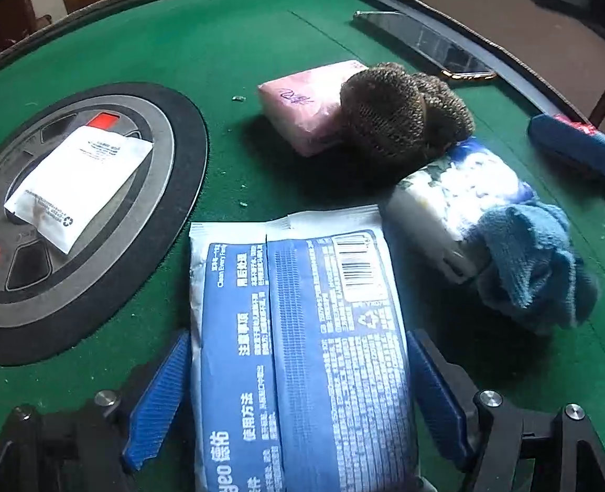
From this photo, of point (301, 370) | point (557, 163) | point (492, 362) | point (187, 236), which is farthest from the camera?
point (557, 163)

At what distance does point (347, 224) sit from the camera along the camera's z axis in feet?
0.45

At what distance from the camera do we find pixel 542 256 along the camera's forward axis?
8.7 cm

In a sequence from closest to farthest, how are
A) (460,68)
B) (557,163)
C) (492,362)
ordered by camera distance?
(492,362), (557,163), (460,68)

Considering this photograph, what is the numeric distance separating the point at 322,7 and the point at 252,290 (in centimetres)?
37.1

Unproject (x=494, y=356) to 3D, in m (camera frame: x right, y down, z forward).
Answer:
(0.083, 0.047, 0.116)

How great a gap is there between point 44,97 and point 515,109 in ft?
1.43

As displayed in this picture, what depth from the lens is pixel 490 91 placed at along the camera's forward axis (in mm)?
233

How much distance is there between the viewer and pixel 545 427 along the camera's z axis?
0.06 m

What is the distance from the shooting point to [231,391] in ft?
0.29

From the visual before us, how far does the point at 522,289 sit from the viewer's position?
0.290 feet

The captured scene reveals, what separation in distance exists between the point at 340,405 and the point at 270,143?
0.14 metres

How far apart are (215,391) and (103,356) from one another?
58 mm

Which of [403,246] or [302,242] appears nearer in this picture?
[302,242]

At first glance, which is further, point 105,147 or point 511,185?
point 105,147

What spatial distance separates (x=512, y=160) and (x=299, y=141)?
14.8 cm

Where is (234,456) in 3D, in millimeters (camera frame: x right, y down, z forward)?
(-20, 61, 79)

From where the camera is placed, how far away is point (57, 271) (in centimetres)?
12.5

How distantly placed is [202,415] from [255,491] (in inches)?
1.13

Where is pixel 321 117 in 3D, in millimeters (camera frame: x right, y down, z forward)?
(9, -65, 155)

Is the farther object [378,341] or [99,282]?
[99,282]

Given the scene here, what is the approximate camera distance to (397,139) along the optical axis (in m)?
0.13

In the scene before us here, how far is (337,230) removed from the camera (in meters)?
0.13
